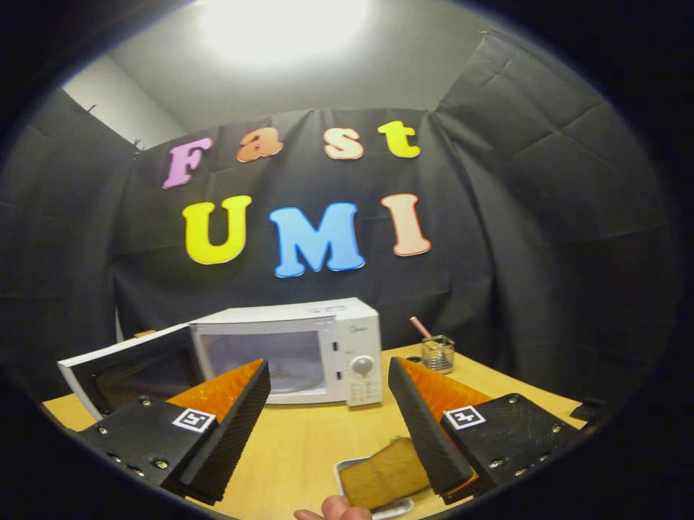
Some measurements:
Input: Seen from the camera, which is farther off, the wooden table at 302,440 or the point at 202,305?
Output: the point at 202,305
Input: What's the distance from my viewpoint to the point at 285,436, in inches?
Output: 11.4 inches
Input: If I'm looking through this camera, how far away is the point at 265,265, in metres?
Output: 0.840 metres
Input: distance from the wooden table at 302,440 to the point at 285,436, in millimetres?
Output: 36 millimetres
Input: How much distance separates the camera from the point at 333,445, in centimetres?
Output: 26.4 centimetres
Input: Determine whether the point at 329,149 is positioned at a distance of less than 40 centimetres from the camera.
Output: no
